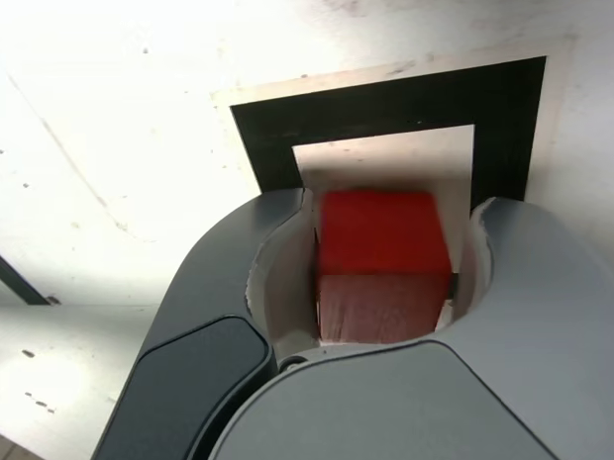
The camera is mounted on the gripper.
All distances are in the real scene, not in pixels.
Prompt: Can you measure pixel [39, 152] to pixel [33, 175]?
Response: 0.016 m

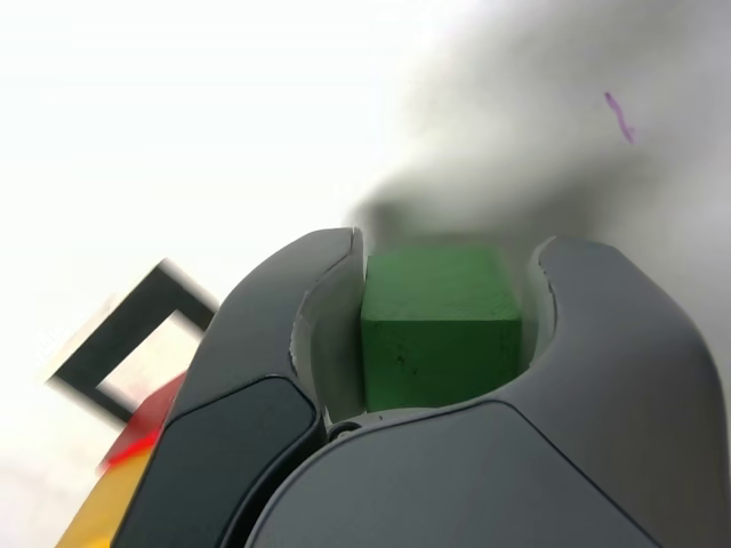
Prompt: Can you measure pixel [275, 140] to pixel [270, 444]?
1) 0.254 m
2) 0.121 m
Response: 2

